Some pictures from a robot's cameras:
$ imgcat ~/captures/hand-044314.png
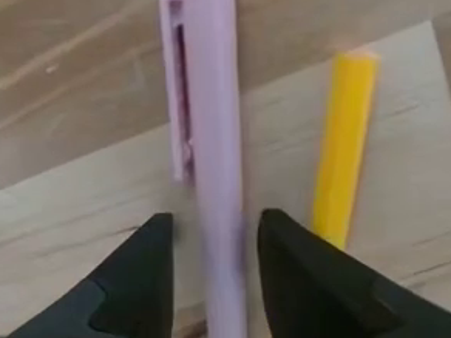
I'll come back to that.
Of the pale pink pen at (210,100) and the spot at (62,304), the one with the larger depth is the pale pink pen at (210,100).
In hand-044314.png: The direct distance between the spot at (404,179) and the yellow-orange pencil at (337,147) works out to 17mm.
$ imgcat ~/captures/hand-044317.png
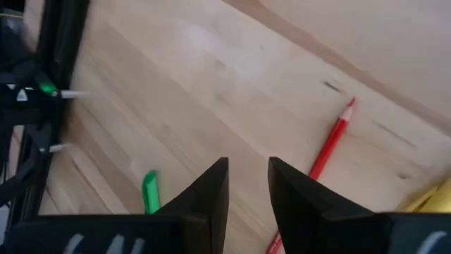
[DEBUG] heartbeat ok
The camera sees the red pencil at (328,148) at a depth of 165mm.
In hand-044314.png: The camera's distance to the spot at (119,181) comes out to 105mm.
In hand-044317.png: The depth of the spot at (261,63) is 189mm.
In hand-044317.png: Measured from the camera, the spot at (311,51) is 168mm away.
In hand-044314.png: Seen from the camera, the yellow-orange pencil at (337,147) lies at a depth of 100mm.
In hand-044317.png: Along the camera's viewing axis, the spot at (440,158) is 136mm out.
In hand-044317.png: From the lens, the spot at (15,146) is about 503mm away.
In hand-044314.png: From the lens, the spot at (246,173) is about 104mm away.
